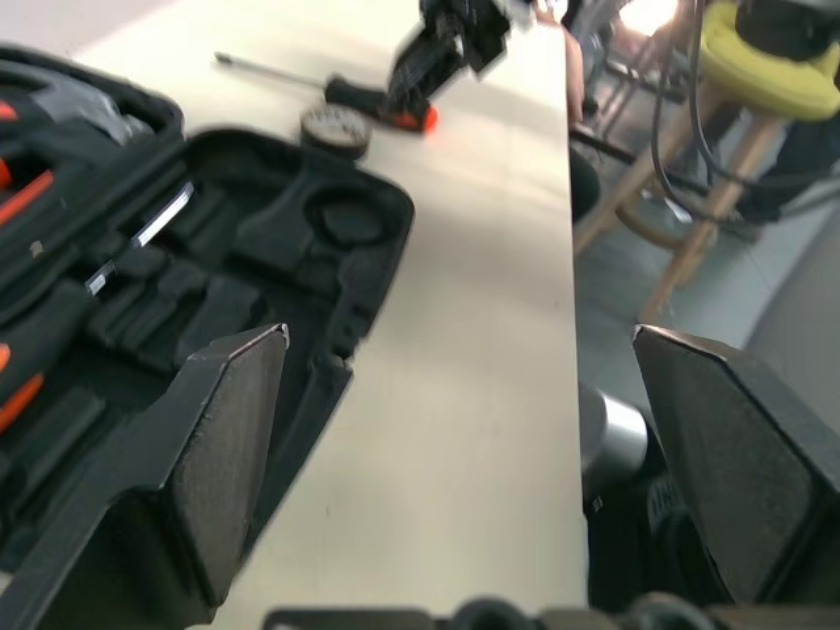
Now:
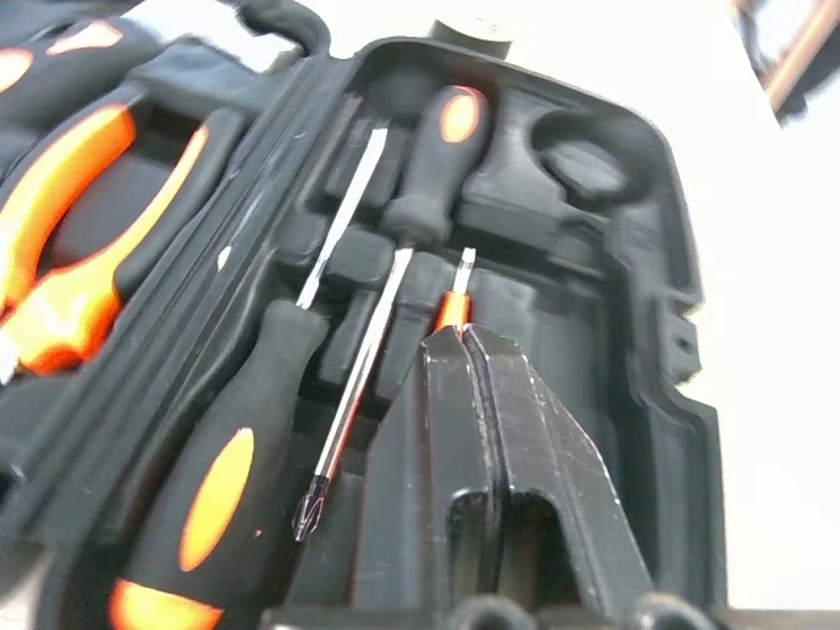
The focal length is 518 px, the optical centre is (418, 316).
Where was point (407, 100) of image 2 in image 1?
[228, 169]
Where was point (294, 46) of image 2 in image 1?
[147, 128]
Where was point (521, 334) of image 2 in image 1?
[237, 318]
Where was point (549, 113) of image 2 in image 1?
[332, 184]
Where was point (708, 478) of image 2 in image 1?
[328, 412]
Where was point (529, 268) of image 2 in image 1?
[279, 284]
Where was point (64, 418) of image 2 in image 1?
out of view
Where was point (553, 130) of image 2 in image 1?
[332, 196]
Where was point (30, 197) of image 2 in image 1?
out of view
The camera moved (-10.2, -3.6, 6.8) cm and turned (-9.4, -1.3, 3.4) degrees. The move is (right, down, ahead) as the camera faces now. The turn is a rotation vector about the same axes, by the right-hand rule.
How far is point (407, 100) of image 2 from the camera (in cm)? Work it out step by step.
In image 1: (228, 169)
Lens distortion: small
Corrected for the turn = (228, 169) rotated by (9.4, 1.3, -3.4) degrees = (219, 86)
Disparity in x = 219 - 407 = -188 px
Pixels from centre = 219 - 418 = -199 px
Depth = (focal length * move right - pixels from centre * move ahead) / disparity = (518 * (-10.2) - (-199) * 6.8) / (-188) = (-5283.6 - (-1353.2)) / (-188) = -3930.4 / (-188) = 20.9 cm
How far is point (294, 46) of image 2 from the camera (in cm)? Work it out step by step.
In image 1: (147, 128)
Lens distortion: small
Corrected for the turn = (147, 128) rotated by (9.4, 1.3, -3.4) degrees = (128, 46)
Disparity in x = 128 - 294 = -166 px
Pixels from centre = 128 - 418 = -290 px
Depth = (focal length * move right - pixels from centre * move ahead) / disparity = (518 * (-10.2) - (-290) * 6.8) / (-166) = (-5283.6 - (-1972)) / (-166) = -3311.6 / (-166) = 19.9 cm
